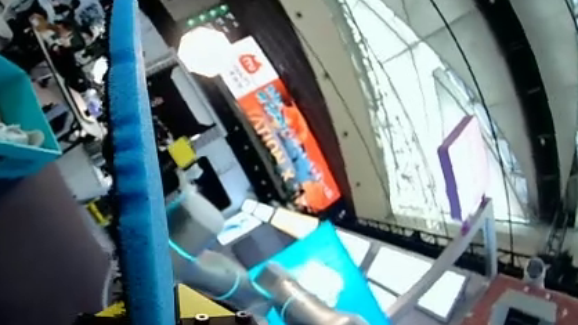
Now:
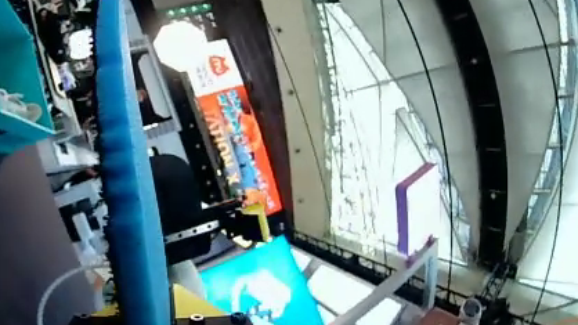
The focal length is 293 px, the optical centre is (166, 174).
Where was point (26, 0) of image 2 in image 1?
[37, 40]
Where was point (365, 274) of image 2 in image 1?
[426, 249]
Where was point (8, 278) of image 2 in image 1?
[22, 283]
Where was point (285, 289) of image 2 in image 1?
[336, 276]
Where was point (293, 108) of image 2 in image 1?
[331, 91]
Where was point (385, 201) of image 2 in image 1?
[435, 168]
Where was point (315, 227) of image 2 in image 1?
[377, 209]
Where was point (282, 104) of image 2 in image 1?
[320, 89]
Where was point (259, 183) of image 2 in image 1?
[314, 174]
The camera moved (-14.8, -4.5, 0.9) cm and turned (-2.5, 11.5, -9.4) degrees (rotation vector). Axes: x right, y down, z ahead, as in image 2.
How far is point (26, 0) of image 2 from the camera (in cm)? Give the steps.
Same point in image 1: (37, 40)
Lens distortion: too large to triangulate
Estimated depth: about 181.6 cm
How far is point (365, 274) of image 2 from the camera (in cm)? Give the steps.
Same point in image 1: (426, 249)
Lens distortion: too large to triangulate
Estimated depth: about 424.9 cm
